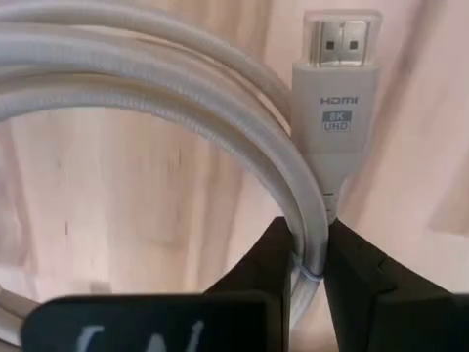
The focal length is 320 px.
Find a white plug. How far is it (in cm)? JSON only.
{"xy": [338, 71], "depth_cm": 7.6}
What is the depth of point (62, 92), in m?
0.069
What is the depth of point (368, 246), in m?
0.082
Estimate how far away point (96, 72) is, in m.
0.066
